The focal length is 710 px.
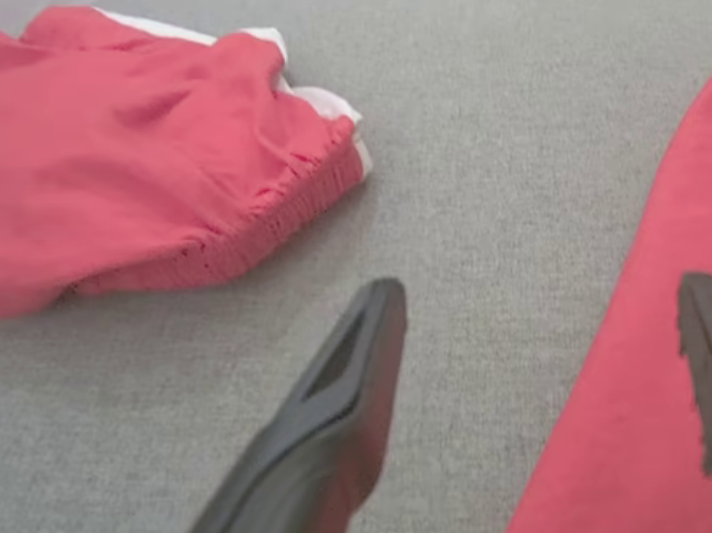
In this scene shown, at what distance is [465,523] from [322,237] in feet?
0.392

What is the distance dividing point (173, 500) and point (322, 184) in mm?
110

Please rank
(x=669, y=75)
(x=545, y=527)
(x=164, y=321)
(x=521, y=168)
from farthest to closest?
(x=669, y=75)
(x=521, y=168)
(x=164, y=321)
(x=545, y=527)

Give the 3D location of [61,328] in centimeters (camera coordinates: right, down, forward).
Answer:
(-9.3, 2.0, 25.8)

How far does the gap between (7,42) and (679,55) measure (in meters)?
0.353

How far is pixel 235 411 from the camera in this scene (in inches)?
8.86

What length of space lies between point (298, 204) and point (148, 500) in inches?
3.92

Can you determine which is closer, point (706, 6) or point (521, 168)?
point (521, 168)

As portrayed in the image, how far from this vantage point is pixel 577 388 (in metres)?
0.193

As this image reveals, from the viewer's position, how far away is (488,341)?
0.227 meters

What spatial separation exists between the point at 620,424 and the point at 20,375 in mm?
183

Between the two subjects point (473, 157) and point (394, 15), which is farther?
point (394, 15)

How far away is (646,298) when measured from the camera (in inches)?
7.91

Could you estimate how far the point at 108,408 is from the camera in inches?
9.18

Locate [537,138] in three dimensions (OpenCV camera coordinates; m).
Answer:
(0.078, -0.056, 0.299)

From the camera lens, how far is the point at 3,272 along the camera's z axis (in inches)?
9.26

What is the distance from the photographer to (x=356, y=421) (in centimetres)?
8.3

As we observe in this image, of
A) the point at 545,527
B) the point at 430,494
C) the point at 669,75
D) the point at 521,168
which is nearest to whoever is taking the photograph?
the point at 545,527

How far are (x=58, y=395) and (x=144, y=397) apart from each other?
26mm

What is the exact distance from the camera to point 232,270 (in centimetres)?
24.0

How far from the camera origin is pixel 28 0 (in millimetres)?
1463

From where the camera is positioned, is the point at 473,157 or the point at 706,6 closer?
the point at 473,157

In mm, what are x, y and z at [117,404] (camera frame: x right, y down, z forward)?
(-69, 41, 234)
